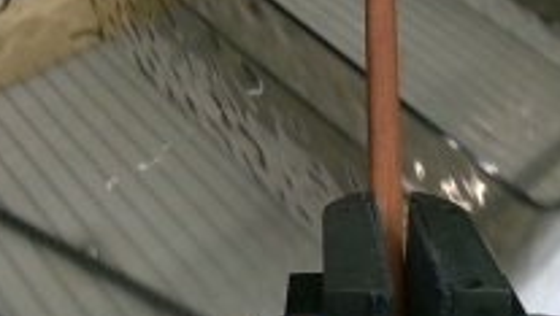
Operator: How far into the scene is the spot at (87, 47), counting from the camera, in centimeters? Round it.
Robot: 33
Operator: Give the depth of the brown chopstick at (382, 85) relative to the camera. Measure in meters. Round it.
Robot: 0.12
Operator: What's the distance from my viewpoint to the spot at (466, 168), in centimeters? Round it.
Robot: 18
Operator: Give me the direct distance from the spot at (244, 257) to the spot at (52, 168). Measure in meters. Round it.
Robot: 0.10
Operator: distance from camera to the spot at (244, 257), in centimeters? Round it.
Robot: 24
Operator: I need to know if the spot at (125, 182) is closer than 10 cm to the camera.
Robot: no
